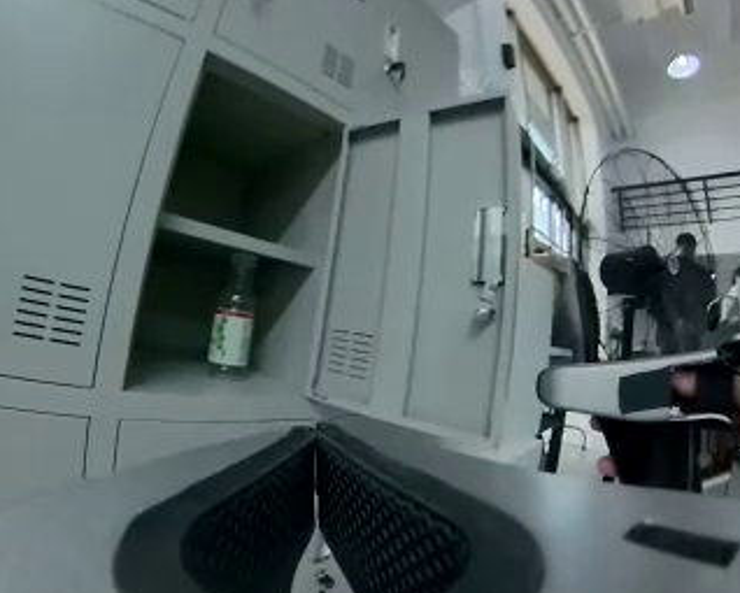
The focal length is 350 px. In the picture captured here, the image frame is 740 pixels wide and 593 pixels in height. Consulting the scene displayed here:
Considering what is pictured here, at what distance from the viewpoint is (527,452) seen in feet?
3.053

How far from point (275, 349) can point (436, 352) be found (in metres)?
0.293

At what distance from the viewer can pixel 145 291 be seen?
2.163ft

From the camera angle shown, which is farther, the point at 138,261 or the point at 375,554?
the point at 138,261

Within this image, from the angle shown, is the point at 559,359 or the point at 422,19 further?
the point at 559,359

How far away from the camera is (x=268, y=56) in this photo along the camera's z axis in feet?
1.337

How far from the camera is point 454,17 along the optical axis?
5.736 feet

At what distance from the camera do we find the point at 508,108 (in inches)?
15.64

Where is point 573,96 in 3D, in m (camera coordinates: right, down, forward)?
(3.193, -2.888, 4.604)

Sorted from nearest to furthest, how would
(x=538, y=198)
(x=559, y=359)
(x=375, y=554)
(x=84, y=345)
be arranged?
(x=375, y=554) → (x=84, y=345) → (x=559, y=359) → (x=538, y=198)

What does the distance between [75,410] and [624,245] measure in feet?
19.421

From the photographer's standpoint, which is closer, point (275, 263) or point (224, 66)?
point (224, 66)

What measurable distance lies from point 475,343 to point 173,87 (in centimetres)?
45.1

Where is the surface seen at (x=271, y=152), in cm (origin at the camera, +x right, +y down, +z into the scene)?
(-19.6, -29.6, 65.8)

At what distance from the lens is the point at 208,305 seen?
30.19 inches

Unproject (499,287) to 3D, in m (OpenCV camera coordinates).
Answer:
(0.142, -0.009, 0.388)

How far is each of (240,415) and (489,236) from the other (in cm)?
36.3

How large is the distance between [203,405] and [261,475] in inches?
13.48

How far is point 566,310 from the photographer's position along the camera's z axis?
2091 mm

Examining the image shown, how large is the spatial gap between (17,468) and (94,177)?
308mm

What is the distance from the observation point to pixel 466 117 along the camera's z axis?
0.432 metres

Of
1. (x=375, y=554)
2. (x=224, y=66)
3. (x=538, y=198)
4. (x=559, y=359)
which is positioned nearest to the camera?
(x=375, y=554)

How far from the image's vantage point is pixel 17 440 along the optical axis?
226 mm
